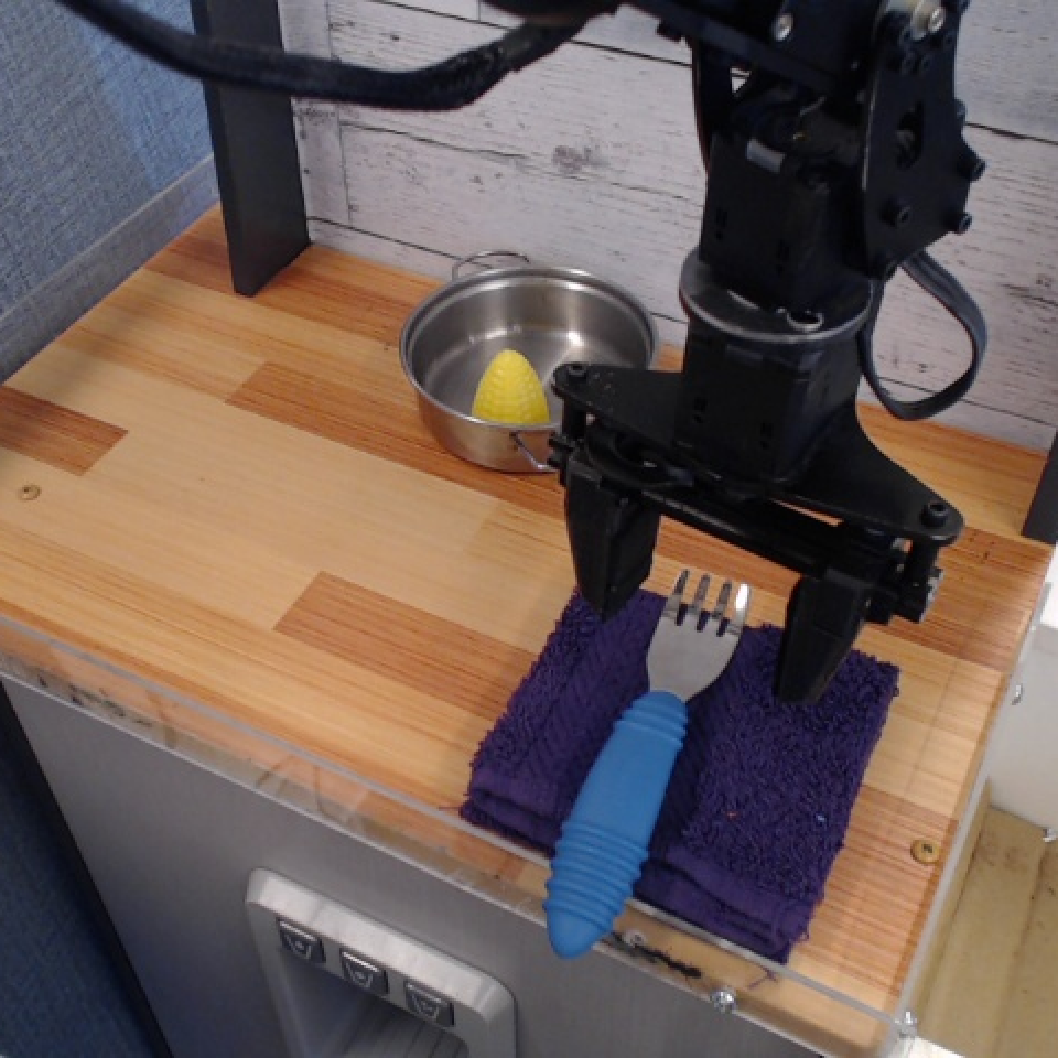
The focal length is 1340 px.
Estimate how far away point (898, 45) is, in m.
0.22
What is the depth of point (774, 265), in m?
0.27
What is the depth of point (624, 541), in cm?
34.7
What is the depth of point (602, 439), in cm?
33.1
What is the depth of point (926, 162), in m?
0.25
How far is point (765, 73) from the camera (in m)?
0.27
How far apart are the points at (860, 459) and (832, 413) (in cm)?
1.3
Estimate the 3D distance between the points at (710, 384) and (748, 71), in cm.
6.5
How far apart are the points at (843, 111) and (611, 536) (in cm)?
11.8
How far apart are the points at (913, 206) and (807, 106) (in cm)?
2.9
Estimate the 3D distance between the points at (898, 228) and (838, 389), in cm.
5.6
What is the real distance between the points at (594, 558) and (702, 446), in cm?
5.3
